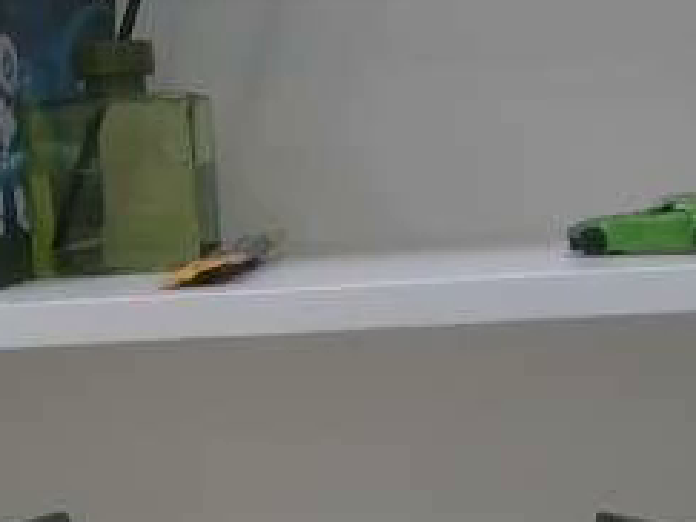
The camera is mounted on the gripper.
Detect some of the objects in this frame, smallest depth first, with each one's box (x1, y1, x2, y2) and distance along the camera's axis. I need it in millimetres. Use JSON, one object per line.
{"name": "small yellow black object", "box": [163, 232, 281, 290], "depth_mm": 522}
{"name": "green glass bottle", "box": [26, 40, 221, 278], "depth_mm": 566}

